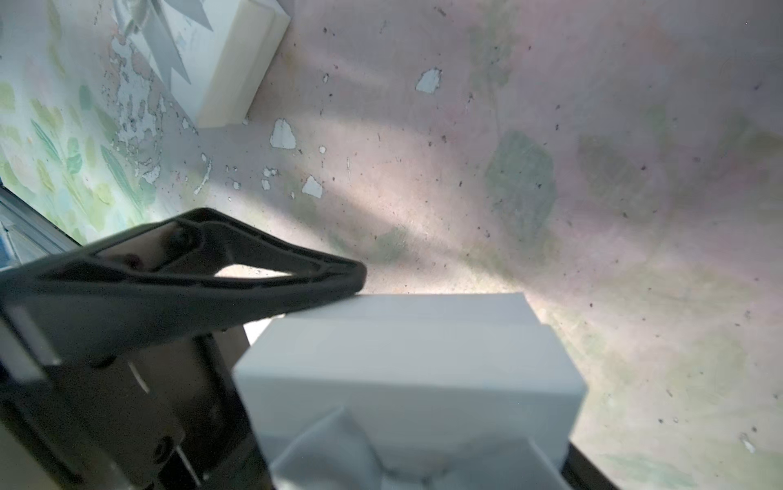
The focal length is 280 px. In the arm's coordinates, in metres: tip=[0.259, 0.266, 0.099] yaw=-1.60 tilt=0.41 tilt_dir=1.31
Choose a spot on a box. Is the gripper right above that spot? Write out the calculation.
Box: pixel (226, 55)
Where the gripper would land: (452, 291)
Gap right in the picture: about -0.113 m
Gap up in the picture: about 0.118 m
Picture right, in the arm's axes = (cos(yaw), sin(yaw)) = (cos(-1.60), sin(-1.60)) = (-0.029, -1.000)
Picture up, in the arm's axes = (-sin(yaw), cos(yaw)) = (1.000, -0.029)
Move = gap right * picture right + gap up * picture up = -0.113 * (-0.029, -1.000) + 0.118 * (1.000, -0.029) = (0.121, 0.110) m
New position = tip + move = (0.259, 0.266) + (0.121, 0.110) = (0.380, 0.376) m
Length of the move = sqrt(0.121^2 + 0.110^2) = 0.164 m
Lined up (within 0.02 m)? 0.164 >= 0.02, so no
